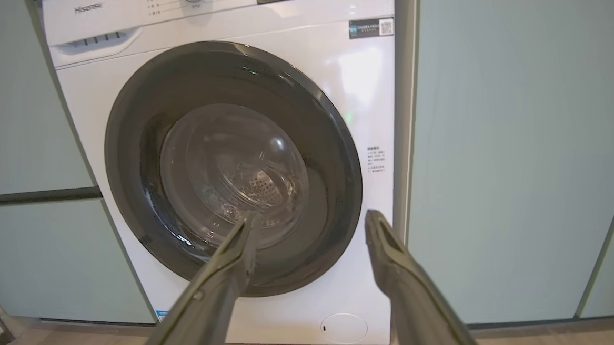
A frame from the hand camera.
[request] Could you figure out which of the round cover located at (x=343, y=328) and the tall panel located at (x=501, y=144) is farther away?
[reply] The round cover
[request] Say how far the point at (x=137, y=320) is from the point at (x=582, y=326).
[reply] About 119.7 cm
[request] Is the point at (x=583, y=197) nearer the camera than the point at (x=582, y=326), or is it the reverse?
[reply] The point at (x=583, y=197)
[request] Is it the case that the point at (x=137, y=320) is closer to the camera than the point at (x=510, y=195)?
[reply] No
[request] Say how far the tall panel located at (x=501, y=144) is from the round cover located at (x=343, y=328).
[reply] About 52.7 cm
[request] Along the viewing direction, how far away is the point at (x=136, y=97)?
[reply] About 43.8 cm
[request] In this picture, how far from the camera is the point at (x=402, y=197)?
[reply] About 50.3 cm
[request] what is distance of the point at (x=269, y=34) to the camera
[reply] About 41.4 cm
